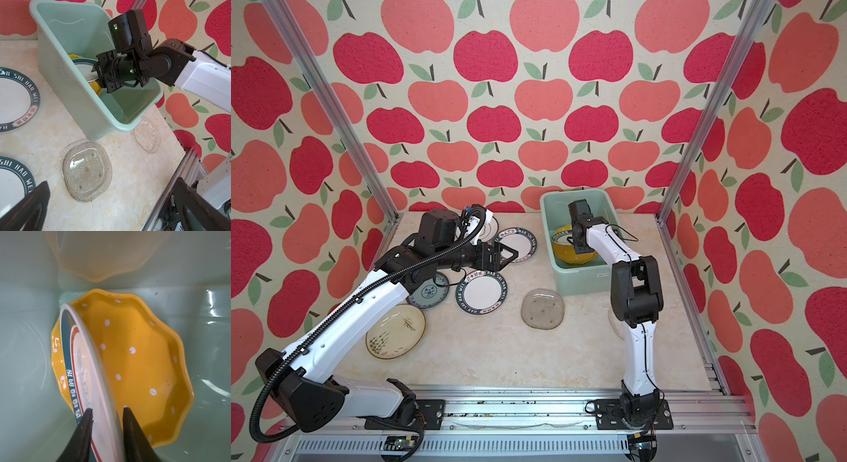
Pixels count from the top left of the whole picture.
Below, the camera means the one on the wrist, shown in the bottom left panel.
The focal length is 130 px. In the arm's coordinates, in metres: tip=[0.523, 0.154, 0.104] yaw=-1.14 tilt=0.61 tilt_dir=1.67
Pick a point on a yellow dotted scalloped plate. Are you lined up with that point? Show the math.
Yellow dotted scalloped plate: at (140, 361)
Going straight down, the gripper lands at: (140, 370)
Offset right in the picture: about -0.001 m
Offset up in the picture: about 0.013 m
Picture right, in the arm's axes = (cos(yaw), sin(yaw)) = (cos(-1.14), sin(-1.14)) = (0.418, -0.909)
Picture up, in the arm's axes = (-sin(yaw), cos(yaw)) = (0.909, 0.418)
Move = offset right * picture right + offset up * picture up = -0.001 * (0.418, -0.909) + 0.013 * (0.909, 0.418) = (0.011, 0.006) m
Goal = tip + move = (0.523, 0.154) + (0.011, 0.006) = (0.534, 0.160) m
Length of the move = sqrt(0.011^2 + 0.006^2) = 0.013 m
Lined up (within 0.02 m)? 0.013 < 0.02, so yes
